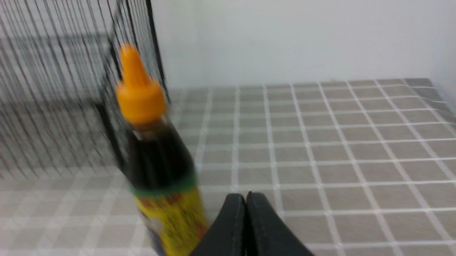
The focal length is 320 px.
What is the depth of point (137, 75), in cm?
22.1
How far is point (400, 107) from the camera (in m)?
0.504
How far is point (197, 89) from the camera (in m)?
0.586
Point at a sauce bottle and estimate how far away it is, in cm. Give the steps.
Pixel: (160, 166)
Opposite edges: (127, 160), (182, 141)
Size in the image = √((182 − 127)² + (160 − 141)²) = 58 px
True size ≈ 4.4 cm
Depth = focal length × true size / size in the image = 320 × 4.4 / 58 = 24.3 cm
